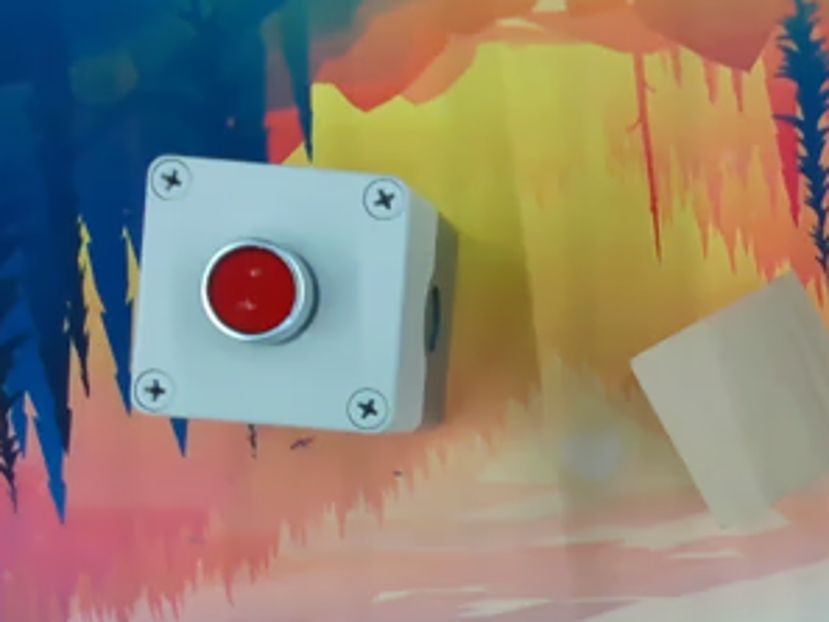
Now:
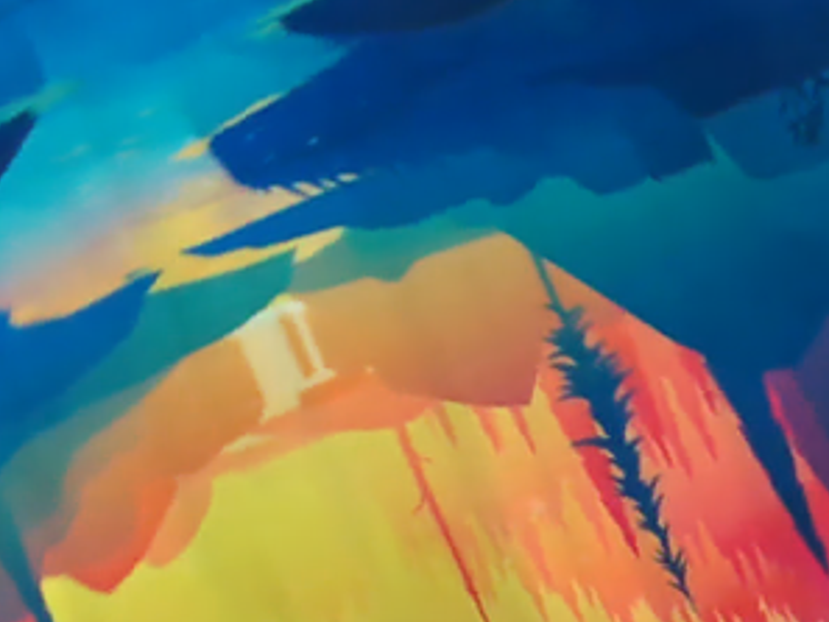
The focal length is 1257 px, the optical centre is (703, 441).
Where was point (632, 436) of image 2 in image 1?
[823, 125]
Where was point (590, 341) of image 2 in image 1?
[815, 35]
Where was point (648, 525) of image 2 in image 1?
[813, 203]
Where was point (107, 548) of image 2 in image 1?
[376, 73]
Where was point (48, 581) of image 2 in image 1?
[319, 85]
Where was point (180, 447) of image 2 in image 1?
[459, 11]
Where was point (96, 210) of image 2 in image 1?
out of view
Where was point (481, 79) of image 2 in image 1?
out of view
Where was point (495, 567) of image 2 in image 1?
[678, 194]
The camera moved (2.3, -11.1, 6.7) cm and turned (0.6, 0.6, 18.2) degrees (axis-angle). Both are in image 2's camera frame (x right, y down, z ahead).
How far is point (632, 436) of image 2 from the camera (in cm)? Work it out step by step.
Same point in image 1: (823, 125)
Lens distortion: small
Without the rotation = (823, 125) rotated by (-0.6, -0.6, -18.2) degrees = (707, 119)
Parallax in y = 119 − 436 = -317 px
Pixels from centre = 119 − 441 = -322 px
Depth = (focal length × move down − pixels from centre × move ahead) / parallax = (1257 × (-11.1) − (-322) × 6.7) / (-317) = (-13952.7 − (-2157.4)) / (-317) = -11795.3 / (-317) = 37.2 cm
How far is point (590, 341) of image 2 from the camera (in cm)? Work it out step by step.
Same point in image 1: (815, 35)
Lens distortion: small
Without the rotation = (815, 35) rotated by (-0.6, -0.6, -18.2) degrees = (672, 37)
Parallax in y = 37 − 341 = -304 px
Pixels from centre = 37 − 441 = -404 px
Depth = (focal length × move down − pixels from centre × move ahead) / parallax = (1257 × (-11.1) − (-404) × 6.7) / (-304) = (-13952.7 − (-2706.8)) / (-304) = -11245.9 / (-304) = 37.0 cm
